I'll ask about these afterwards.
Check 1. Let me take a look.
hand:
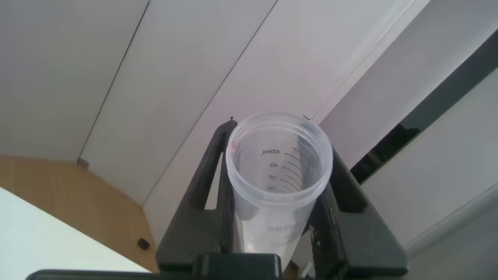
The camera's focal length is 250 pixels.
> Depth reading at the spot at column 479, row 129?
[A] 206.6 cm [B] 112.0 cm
B
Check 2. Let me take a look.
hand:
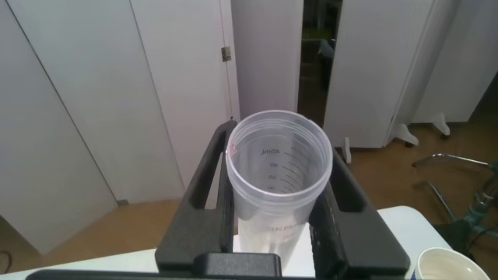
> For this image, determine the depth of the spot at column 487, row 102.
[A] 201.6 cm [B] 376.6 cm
A
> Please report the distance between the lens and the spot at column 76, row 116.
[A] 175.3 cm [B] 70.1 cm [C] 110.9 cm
C
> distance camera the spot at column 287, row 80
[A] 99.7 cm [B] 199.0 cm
A
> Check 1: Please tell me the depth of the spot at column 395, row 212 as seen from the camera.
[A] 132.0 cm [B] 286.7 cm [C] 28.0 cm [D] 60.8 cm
A
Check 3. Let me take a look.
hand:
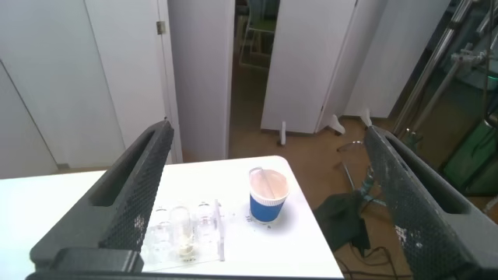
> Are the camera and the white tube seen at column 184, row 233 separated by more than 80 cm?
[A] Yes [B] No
B
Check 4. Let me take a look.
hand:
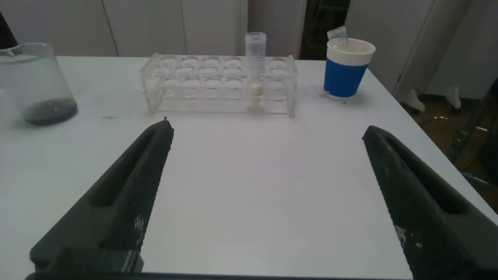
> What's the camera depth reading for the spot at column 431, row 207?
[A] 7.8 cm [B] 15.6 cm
A
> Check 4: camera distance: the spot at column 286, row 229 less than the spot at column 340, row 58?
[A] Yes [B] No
A
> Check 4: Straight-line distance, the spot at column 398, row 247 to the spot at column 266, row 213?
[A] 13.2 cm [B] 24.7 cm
A
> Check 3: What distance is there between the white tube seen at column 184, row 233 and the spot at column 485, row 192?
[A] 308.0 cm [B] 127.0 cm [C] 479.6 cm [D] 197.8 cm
D
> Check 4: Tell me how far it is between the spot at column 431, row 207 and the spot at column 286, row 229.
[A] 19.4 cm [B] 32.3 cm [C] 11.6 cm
A
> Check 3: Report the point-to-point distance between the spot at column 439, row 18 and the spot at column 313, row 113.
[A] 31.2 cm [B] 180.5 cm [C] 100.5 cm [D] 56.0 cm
C
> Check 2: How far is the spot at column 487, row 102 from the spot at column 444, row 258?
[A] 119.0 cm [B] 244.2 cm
B
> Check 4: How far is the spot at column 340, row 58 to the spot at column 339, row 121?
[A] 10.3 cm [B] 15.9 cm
A
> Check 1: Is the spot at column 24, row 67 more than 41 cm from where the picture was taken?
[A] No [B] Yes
B
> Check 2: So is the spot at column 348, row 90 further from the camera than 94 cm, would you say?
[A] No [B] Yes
B
